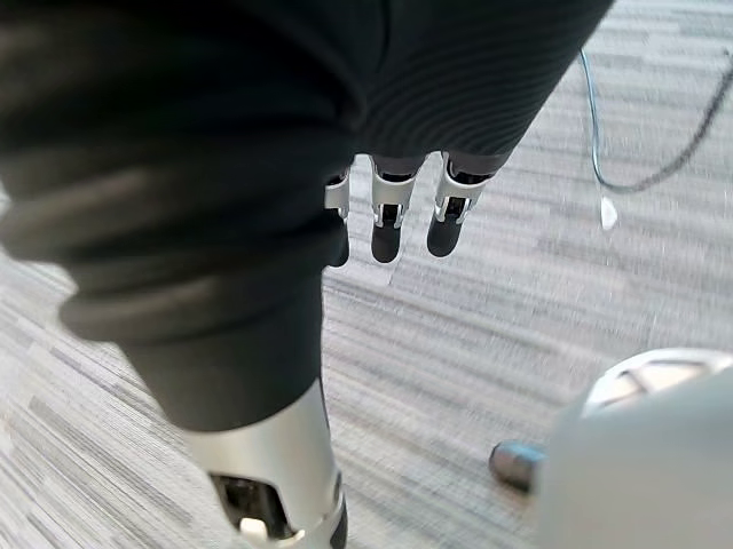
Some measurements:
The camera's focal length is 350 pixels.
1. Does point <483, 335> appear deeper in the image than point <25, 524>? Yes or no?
no
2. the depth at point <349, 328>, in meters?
0.640 m
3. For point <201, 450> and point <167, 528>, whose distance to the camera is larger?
point <167, 528>
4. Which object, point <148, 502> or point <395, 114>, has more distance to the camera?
point <148, 502>
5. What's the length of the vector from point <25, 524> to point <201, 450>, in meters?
1.098 m
